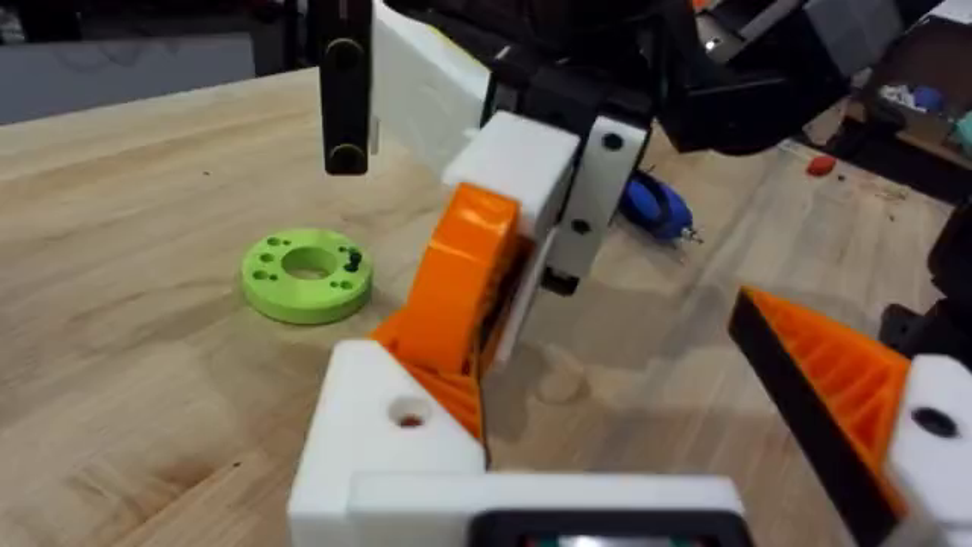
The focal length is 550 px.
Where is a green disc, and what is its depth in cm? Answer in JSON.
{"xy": [306, 272], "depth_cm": 40.4}
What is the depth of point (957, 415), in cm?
11.0
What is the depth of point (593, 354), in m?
0.40
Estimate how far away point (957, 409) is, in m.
0.11
